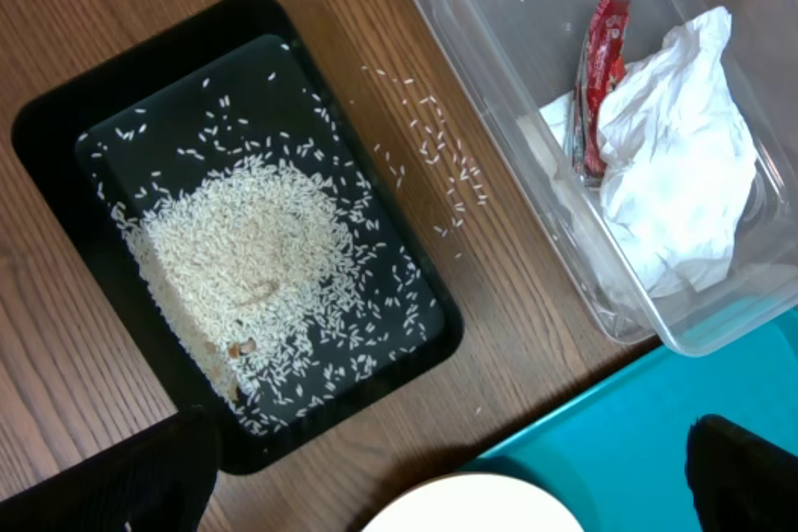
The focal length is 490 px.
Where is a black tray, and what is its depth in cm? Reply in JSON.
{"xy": [236, 41], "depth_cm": 34.0}
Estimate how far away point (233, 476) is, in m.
0.345
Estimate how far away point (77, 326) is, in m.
0.332
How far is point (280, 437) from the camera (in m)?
0.347
